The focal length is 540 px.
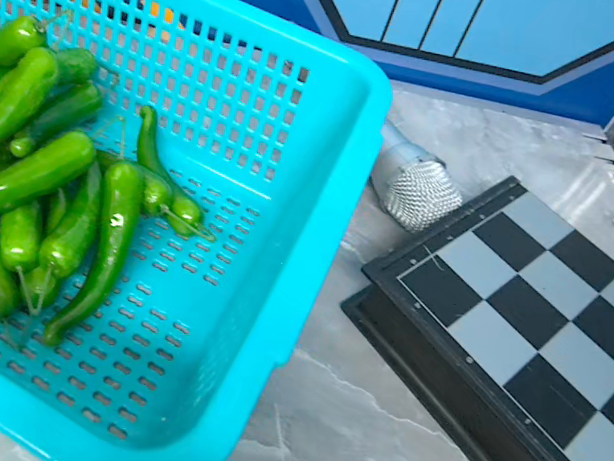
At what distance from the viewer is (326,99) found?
333 millimetres

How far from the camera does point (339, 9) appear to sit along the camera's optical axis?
1.692 feet

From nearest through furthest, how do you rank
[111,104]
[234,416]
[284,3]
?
[234,416]
[111,104]
[284,3]

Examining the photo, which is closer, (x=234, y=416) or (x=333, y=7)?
(x=234, y=416)

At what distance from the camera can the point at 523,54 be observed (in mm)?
555

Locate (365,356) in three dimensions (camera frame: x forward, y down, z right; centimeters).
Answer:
(32.6, 6.8, 3.1)

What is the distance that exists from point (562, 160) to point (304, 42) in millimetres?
296

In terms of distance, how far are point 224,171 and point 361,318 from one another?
0.426 ft

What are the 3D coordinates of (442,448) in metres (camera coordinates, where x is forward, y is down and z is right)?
(0.305, 0.108, 0.069)

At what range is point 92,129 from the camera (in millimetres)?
372

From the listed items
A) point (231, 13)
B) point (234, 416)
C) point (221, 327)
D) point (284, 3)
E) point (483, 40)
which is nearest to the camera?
point (234, 416)

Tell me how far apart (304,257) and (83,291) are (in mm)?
131

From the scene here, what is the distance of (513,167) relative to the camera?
1.595ft

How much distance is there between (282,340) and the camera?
0.626ft

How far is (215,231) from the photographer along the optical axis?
0.35 meters

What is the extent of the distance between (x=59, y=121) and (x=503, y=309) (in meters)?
0.28

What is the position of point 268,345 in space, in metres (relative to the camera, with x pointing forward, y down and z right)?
(0.187, 0.037, -0.014)

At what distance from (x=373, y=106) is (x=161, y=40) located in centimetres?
14.8

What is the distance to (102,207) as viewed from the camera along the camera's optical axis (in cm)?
28.8

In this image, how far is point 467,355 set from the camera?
0.30 m

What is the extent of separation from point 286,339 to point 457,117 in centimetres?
37.7

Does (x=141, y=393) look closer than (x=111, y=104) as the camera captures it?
Yes

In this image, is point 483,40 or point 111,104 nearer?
point 111,104
